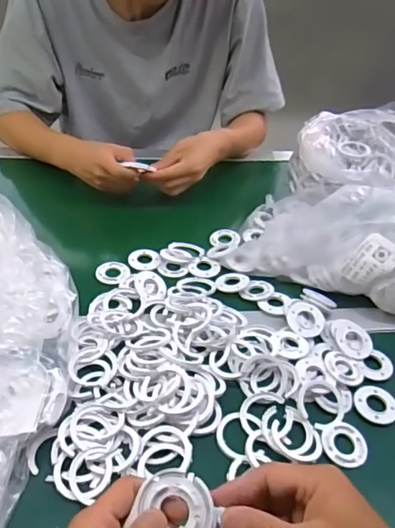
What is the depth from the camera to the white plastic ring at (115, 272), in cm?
65.5
